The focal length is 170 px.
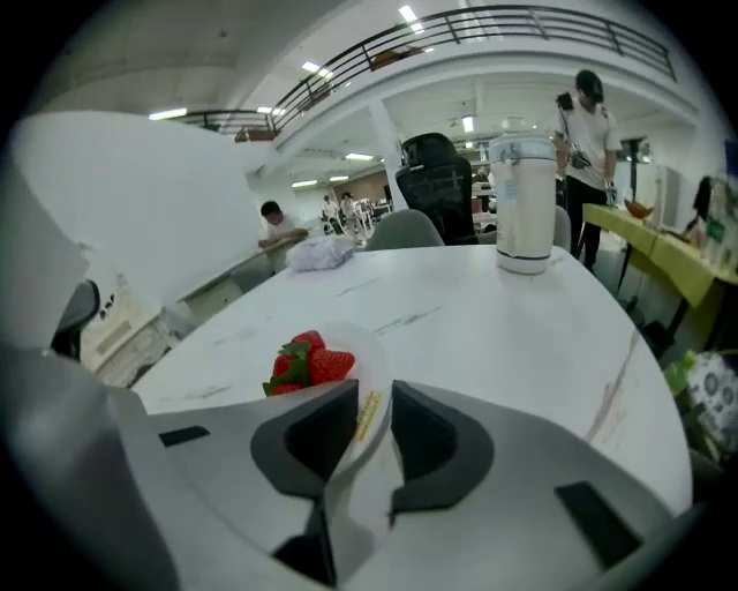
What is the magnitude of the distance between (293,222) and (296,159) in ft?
11.099

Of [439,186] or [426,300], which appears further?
[439,186]

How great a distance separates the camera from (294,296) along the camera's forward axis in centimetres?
32.5

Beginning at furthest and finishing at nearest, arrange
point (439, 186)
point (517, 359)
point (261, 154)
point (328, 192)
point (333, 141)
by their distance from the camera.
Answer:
point (328, 192), point (333, 141), point (261, 154), point (439, 186), point (517, 359)

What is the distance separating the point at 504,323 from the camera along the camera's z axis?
0.470 ft

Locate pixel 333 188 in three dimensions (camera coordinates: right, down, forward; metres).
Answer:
(-1.373, -3.793, 5.452)

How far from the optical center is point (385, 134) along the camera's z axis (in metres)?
1.914

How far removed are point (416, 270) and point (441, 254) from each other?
0.080 m

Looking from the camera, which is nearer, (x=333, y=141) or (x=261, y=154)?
(x=261, y=154)

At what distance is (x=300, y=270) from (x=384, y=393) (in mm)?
415

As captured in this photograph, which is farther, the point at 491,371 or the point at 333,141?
the point at 333,141

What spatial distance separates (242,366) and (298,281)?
0.821 feet

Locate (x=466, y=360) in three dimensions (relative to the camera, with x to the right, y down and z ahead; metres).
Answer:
(0.075, 0.051, 0.125)

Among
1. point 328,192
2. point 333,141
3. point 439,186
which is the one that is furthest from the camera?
point 328,192

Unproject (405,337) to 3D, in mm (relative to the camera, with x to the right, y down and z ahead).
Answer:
(31, 40, 166)

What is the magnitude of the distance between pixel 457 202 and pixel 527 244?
2.572ft

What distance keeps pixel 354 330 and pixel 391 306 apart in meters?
0.059

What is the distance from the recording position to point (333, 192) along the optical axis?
18.107 feet

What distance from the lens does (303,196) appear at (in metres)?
4.902

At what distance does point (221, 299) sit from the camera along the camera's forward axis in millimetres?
947

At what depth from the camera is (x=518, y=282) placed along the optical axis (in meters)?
0.188

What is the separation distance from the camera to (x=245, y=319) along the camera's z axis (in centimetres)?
29.5

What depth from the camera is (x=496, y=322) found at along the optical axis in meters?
0.147
